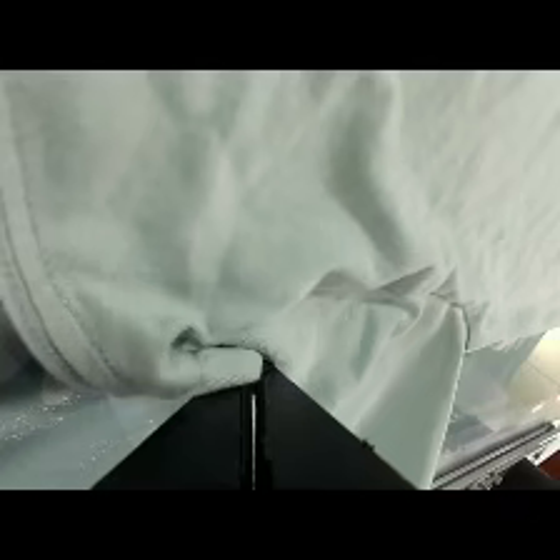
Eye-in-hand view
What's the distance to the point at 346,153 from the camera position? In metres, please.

0.151 metres

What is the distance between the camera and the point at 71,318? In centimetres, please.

11.5 centimetres

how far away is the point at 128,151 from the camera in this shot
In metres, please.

0.109 metres

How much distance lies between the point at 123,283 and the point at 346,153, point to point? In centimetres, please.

6.6 centimetres

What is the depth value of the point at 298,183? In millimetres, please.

148 millimetres

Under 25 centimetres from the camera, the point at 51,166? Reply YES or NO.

YES

